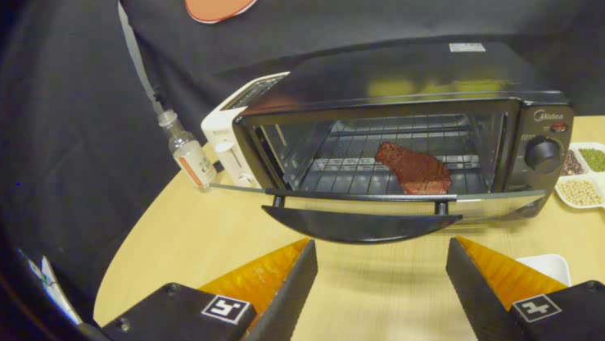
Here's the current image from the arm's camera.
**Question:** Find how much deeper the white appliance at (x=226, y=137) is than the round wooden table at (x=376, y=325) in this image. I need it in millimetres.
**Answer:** Around 168 mm

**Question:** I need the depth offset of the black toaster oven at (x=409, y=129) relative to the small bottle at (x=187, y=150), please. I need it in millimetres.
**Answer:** Around -65 mm

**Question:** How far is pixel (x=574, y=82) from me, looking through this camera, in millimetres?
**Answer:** Around 315 mm

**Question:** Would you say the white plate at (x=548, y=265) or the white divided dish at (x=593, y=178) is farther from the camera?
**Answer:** The white divided dish

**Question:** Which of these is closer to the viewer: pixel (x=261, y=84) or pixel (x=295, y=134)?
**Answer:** Pixel (x=295, y=134)

